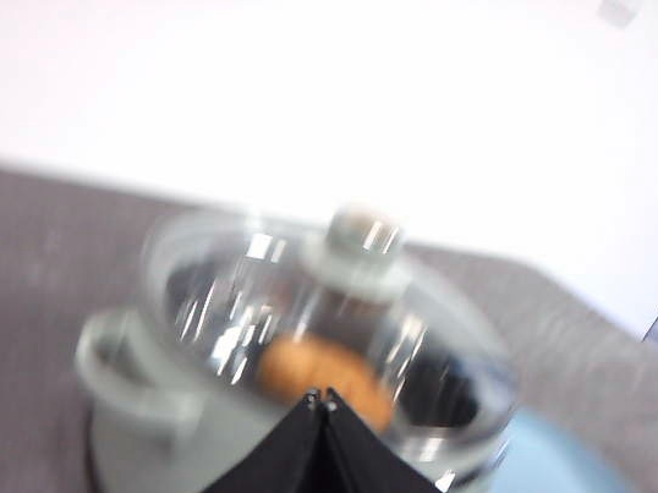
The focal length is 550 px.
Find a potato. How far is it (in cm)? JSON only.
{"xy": [319, 372], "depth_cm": 35.2}
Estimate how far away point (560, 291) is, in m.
1.091
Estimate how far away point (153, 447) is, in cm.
28.0
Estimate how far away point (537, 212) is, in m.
1.168
